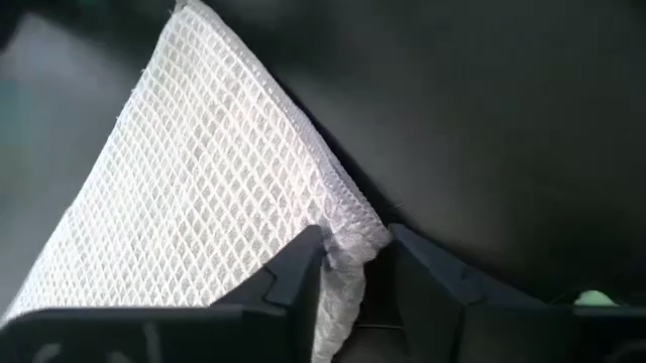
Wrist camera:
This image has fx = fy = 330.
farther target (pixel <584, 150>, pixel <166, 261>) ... pixel <166, 261>
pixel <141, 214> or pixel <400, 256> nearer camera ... pixel <400, 256>
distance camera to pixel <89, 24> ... 25.5 cm
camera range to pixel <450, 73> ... 10.4 cm
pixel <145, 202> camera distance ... 17.6 cm
